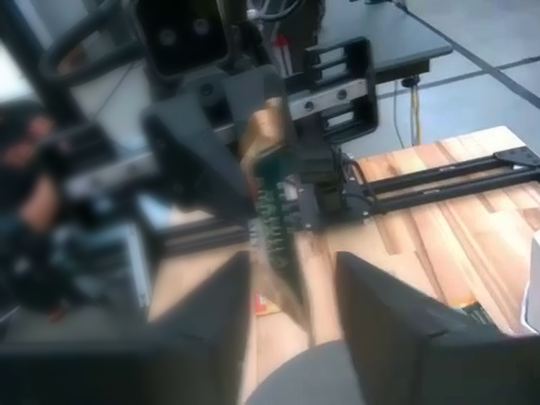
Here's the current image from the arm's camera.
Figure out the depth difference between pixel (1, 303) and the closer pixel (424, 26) by 85.0 centimeters
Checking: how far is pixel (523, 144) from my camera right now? I'd estimate 71.4 centimeters.
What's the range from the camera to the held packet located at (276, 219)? The held packet located at (276, 219) sits about 12.1 centimeters away.
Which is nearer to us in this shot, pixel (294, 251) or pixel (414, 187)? It looks like pixel (294, 251) is nearer.
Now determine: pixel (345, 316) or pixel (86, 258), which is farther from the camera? Pixel (86, 258) is the farther one.
